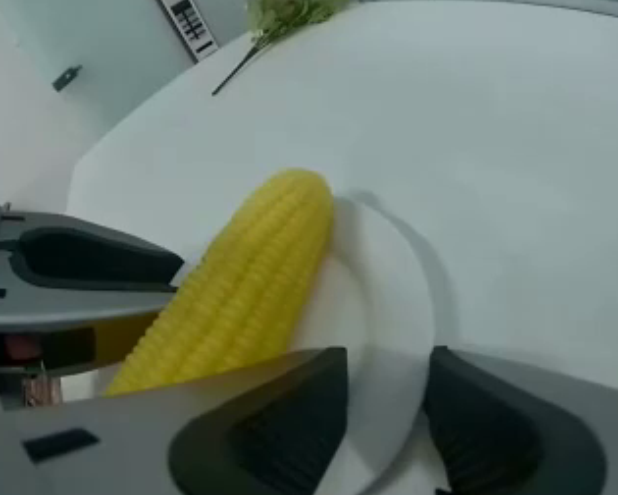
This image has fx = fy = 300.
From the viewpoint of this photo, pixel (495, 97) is 17 centimeters away.
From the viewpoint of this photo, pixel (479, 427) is 7 centimeters away.
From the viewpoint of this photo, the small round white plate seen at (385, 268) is 13 centimeters away.
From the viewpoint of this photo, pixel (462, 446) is 8 centimeters away.
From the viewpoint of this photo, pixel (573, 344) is 8 centimeters away.
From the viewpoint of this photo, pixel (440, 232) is 13 centimeters away.
